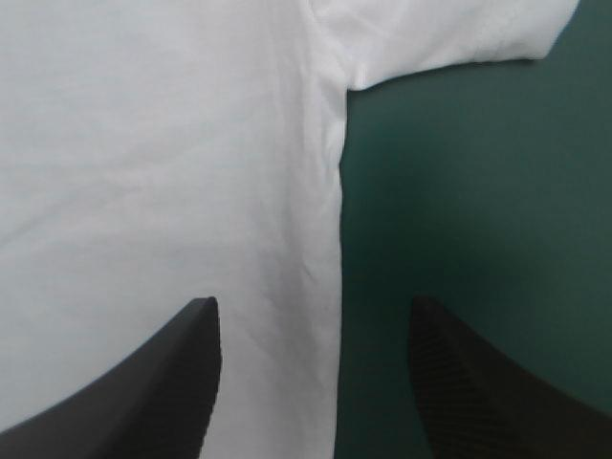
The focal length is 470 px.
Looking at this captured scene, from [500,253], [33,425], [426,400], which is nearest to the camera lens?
[33,425]

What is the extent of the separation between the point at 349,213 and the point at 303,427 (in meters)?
0.079

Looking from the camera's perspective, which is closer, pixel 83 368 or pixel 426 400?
pixel 426 400

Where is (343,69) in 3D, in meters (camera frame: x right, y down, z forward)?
(0.013, -0.046, 0.157)

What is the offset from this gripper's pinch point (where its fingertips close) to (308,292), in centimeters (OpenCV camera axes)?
(0.0, -0.2, 4.3)

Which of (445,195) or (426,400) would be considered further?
(445,195)

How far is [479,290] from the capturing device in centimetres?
15.8

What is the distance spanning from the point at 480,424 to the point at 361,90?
0.111m

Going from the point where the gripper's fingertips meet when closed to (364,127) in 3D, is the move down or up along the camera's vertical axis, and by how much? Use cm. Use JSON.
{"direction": "up", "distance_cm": 5.9}

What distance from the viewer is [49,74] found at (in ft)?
0.580

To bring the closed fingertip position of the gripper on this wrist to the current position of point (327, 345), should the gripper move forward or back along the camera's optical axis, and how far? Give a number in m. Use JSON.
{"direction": "forward", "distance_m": 0.043}

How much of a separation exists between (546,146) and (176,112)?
125mm

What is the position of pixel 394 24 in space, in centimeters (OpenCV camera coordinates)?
(2.9, -5.9, 15.2)

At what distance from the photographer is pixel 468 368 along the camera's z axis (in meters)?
0.084

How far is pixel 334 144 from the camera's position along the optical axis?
0.161 m

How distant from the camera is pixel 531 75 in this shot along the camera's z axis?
14.8 centimetres

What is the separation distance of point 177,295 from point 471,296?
10.4cm

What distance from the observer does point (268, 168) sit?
16.6 centimetres

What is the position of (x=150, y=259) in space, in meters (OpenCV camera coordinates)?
(-0.057, 0.019, 0.175)

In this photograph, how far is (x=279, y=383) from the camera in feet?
0.559

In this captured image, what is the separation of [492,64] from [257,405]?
0.464 ft

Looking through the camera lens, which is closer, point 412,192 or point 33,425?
point 33,425

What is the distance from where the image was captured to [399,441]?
0.552 feet

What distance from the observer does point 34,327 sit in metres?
0.184

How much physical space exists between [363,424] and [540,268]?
8.2 centimetres

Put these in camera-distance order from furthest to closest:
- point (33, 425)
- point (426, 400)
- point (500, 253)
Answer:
1. point (500, 253)
2. point (426, 400)
3. point (33, 425)

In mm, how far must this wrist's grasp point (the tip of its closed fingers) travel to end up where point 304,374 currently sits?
53
